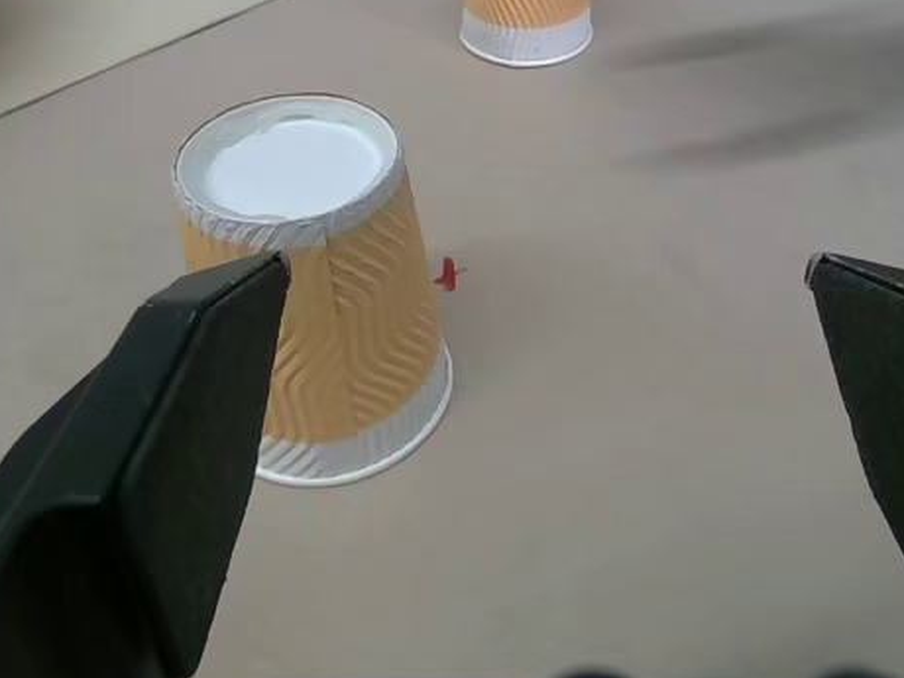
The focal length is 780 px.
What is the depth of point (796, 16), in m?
0.40
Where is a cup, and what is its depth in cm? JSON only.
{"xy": [297, 173], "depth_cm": 17.3}
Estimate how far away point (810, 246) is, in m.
0.27
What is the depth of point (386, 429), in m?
0.20
